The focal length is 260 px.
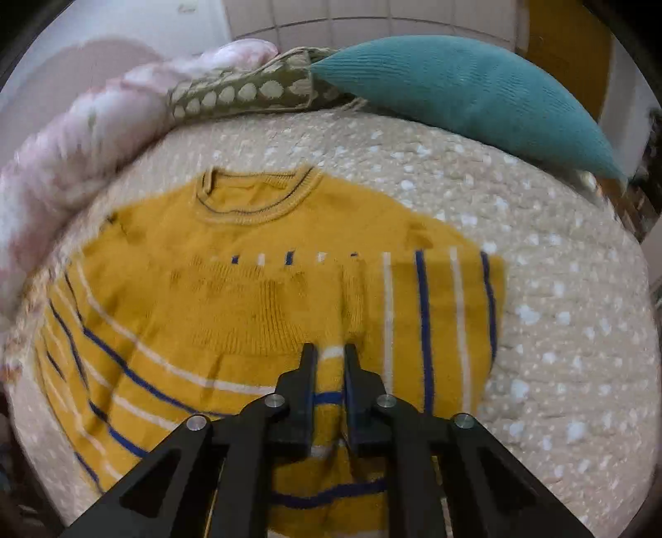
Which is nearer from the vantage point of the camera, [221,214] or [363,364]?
[363,364]

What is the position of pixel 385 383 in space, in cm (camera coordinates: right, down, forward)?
(2.9, 4.9, 11.5)

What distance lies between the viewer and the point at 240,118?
1.262 feet

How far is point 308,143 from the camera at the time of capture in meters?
0.285

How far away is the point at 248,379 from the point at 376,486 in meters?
0.082

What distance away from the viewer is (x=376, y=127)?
0.871 feet

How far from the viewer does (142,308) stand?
5.88 inches

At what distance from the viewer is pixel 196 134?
15.40 inches

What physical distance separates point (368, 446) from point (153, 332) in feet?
0.492

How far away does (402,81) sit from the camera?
0.725 ft

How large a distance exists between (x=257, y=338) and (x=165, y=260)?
0.380ft

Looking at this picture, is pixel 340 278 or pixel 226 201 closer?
pixel 340 278

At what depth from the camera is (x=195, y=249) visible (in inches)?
7.59

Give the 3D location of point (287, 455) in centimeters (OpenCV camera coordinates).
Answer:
(-1.2, 5.2, 6.4)

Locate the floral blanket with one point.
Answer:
(79, 137)

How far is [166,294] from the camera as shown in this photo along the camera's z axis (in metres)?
0.153

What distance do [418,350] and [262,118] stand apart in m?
0.427

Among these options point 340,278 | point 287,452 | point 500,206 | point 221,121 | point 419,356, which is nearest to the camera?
point 287,452
